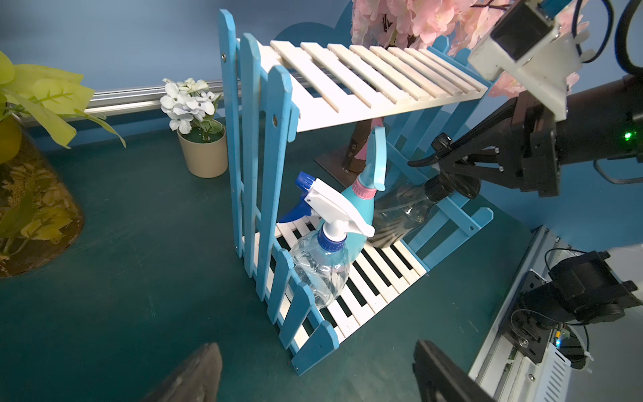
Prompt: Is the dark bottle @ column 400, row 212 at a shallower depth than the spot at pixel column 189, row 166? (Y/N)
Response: Y

